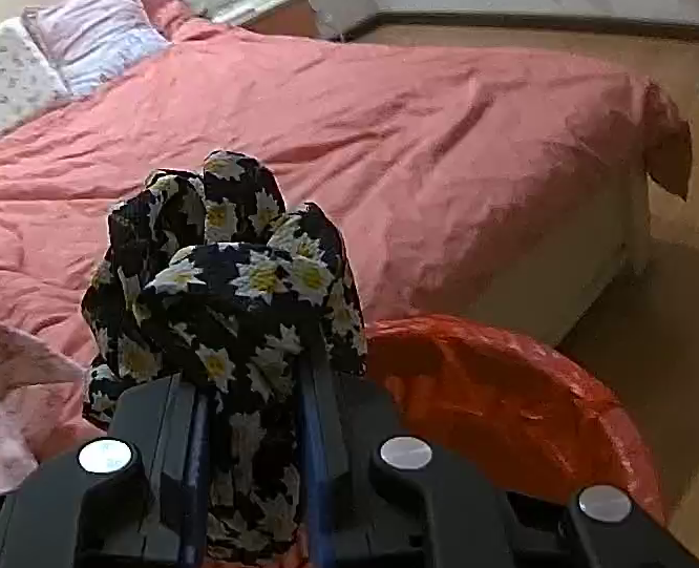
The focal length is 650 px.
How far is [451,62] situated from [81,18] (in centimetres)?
150.6

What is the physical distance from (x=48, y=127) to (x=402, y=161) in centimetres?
135.7

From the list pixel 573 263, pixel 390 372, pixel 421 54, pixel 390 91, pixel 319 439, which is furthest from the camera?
pixel 421 54

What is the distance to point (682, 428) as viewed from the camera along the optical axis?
1.01 meters

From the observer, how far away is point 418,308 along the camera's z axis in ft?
2.64

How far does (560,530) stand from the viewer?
2.97 inches

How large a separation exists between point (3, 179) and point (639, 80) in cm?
158.3

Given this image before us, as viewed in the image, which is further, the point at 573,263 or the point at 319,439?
the point at 573,263

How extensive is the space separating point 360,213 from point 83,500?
2.865 feet

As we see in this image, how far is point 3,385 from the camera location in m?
0.59

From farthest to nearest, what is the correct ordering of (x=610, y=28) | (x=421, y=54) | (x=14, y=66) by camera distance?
1. (x=610, y=28)
2. (x=14, y=66)
3. (x=421, y=54)

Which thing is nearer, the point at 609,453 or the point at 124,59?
the point at 609,453

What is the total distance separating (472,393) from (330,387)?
0.27 metres

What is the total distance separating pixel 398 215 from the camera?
0.90 m

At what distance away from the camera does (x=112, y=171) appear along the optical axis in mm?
1414

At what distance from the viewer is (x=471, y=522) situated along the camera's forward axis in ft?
0.23

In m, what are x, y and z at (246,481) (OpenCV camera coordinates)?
(-0.016, 0.033, 0.102)

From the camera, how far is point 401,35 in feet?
9.73

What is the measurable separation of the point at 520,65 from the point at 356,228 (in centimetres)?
53.1

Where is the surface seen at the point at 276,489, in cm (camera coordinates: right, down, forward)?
(-1.1, 3.5, 10.5)

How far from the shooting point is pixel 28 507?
0.214ft

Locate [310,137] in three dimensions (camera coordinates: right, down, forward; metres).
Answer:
(-0.073, -0.279, 1.213)

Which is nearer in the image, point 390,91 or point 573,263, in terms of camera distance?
point 573,263
